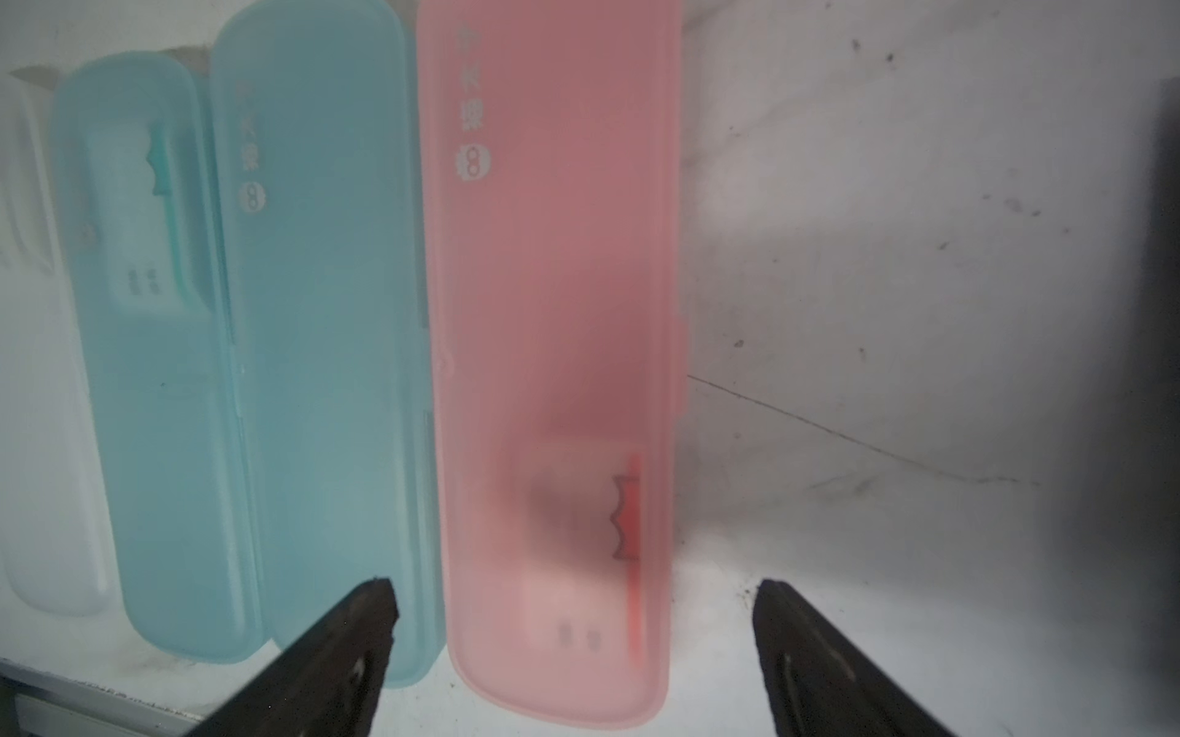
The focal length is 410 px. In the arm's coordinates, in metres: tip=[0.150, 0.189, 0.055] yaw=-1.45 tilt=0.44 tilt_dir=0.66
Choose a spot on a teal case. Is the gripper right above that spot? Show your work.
Teal case: at (319, 319)
Spot straight below the gripper: (604, 540)
Gap right in the picture ≈ -0.100 m
Gap up in the picture ≈ 0.062 m
Picture right, in the arm's axes = (cos(yaw), sin(yaw)) = (cos(-1.45), sin(-1.45)) = (0.121, -0.993)
Picture up, in the arm's axes = (-sin(yaw), cos(yaw)) = (0.993, 0.121)
Move = gap right · picture right + gap up · picture up = -0.100 · (0.121, -0.993) + 0.062 · (0.993, 0.121) = (0.049, 0.107) m
Target = tip + move = (0.150, 0.189) + (0.049, 0.107) = (0.199, 0.296) m
Length of the move = √(0.049² + 0.107²) = 0.118 m
Lined up (within 0.02 m)? 0.118 ≥ 0.02, so no
